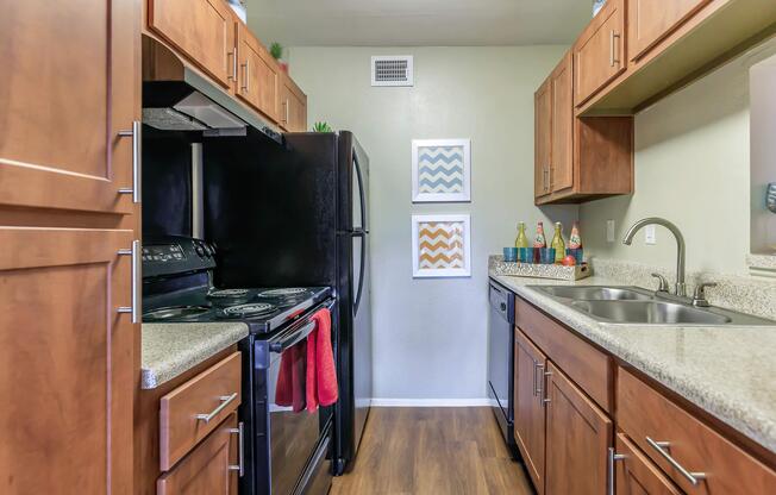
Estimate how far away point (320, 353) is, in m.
1.496
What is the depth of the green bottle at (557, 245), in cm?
258.8
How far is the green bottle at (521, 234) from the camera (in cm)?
266.8
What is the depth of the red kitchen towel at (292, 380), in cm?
134.0
